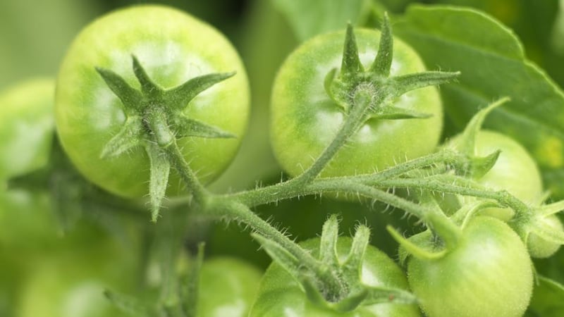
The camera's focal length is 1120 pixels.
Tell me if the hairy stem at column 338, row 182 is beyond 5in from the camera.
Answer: Yes.
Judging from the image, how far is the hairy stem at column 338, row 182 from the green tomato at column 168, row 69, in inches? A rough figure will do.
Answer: 2in.
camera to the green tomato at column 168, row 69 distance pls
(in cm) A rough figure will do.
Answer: 24cm.
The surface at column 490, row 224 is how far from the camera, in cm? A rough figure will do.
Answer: 23cm.
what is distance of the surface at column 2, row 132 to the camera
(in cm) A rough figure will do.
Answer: 30cm.
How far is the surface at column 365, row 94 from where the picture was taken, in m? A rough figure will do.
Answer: 0.23m.
